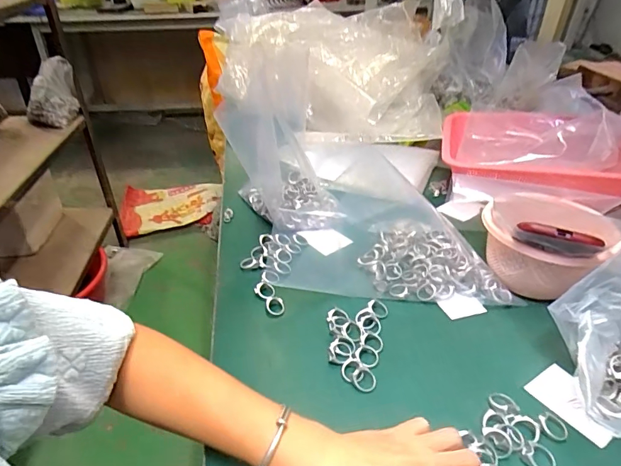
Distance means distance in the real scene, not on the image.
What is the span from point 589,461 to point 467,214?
0.425m

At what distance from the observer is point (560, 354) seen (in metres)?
0.483

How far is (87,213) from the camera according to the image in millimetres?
1625

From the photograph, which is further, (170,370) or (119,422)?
(119,422)

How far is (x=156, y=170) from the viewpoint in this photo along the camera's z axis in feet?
7.772

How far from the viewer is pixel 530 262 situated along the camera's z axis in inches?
20.31

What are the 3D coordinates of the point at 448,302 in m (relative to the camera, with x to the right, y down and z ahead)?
(0.170, 0.086, 0.542)

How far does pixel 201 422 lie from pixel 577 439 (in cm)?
33.9

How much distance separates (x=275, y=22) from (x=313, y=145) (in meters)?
0.432

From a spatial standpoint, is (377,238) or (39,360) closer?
(39,360)

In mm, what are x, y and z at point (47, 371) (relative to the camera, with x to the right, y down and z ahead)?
(-145, 76, 228)

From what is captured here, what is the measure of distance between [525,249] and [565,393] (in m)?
0.155

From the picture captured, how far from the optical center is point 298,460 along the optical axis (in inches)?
11.70

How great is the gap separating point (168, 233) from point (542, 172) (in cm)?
155.4

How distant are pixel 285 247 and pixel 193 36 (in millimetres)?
1927

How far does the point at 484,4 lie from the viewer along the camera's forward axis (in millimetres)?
954

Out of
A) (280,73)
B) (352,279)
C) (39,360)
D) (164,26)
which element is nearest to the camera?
(39,360)

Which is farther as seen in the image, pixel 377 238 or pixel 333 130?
pixel 333 130

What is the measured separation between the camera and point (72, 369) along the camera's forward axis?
0.947 feet

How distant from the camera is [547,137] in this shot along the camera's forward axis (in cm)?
74.3

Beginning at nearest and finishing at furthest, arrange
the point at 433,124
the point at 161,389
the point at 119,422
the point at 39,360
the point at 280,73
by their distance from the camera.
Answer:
1. the point at 39,360
2. the point at 161,389
3. the point at 433,124
4. the point at 280,73
5. the point at 119,422

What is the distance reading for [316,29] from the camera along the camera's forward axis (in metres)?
1.055

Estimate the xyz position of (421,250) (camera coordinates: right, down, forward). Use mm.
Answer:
(151, 25, 598)
